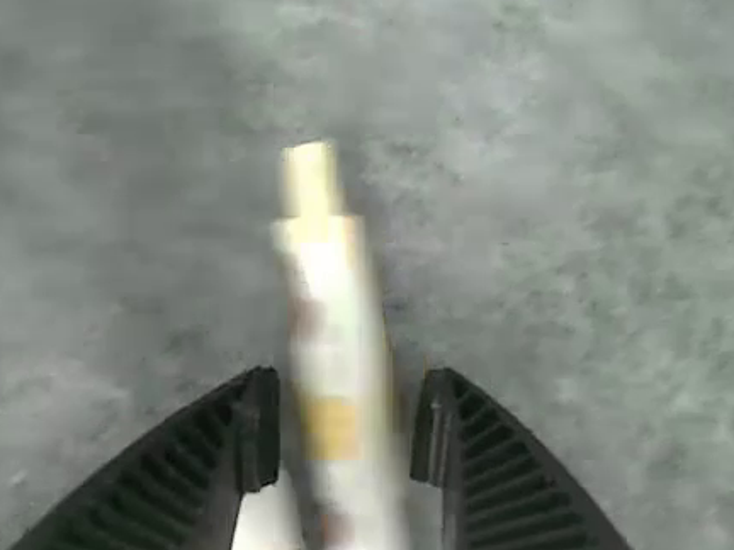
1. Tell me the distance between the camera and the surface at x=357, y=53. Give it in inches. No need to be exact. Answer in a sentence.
I'd say 5 inches.
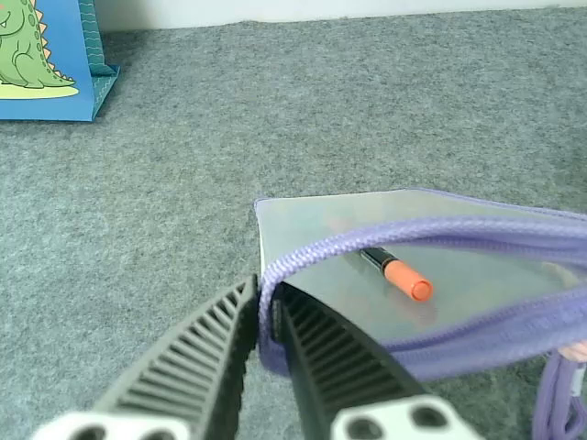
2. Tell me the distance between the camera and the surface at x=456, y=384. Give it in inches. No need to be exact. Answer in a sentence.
I'd say 10 inches.
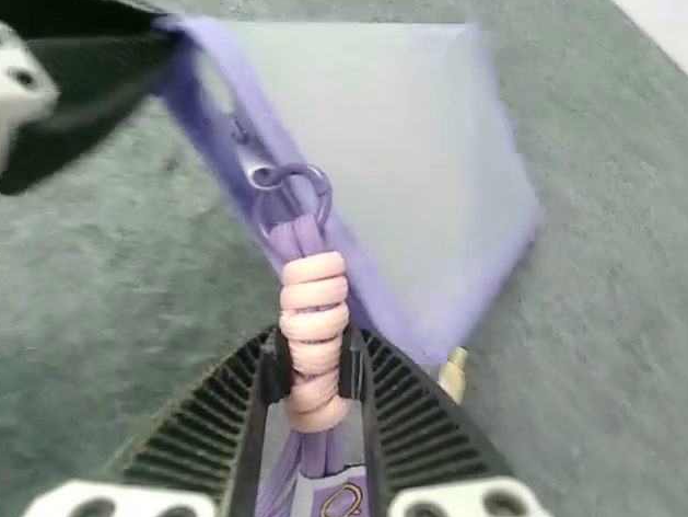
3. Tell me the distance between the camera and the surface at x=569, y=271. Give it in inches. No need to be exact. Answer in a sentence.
I'd say 12 inches.
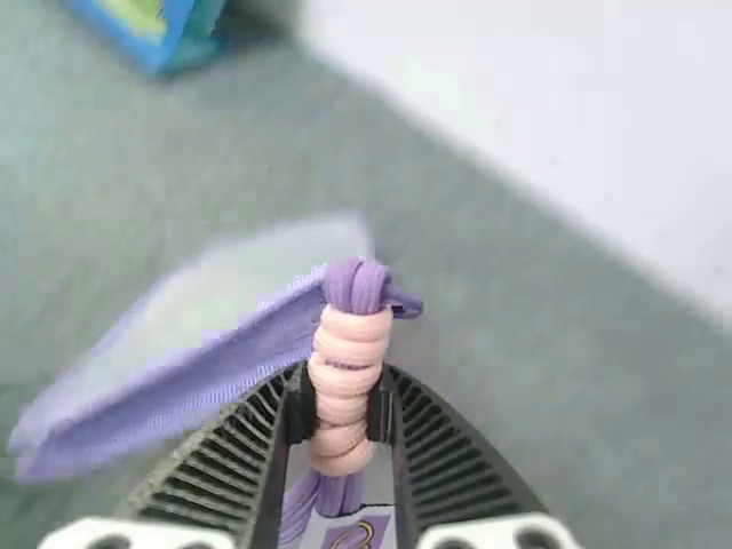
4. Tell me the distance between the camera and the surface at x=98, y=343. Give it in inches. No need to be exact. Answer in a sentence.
I'd say 12 inches.
